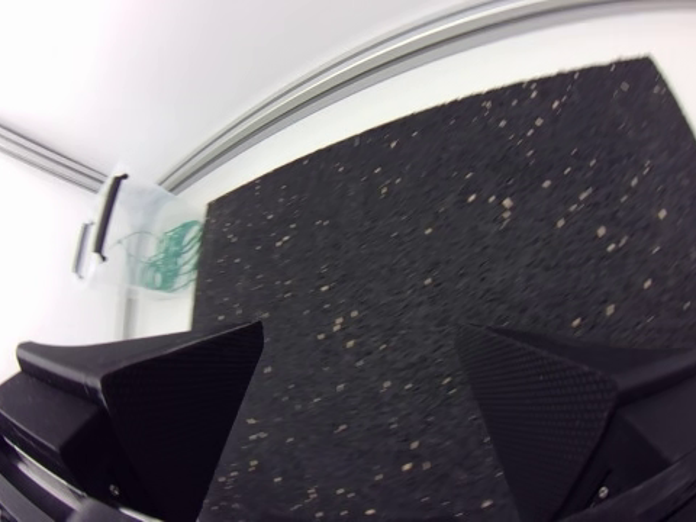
Prompt: Give the range difference of point (192, 282) relative to point (529, 438). Tell me briefly.
Response: 408 mm farther.

Prompt: Depth to point (274, 286), please. Answer in a sentence.
Response: The depth is 339 mm.

Prompt: Of point (255, 116) and point (273, 258), which is a longer way from the camera? Tell me briefly.
Response: Looks like point (255, 116).

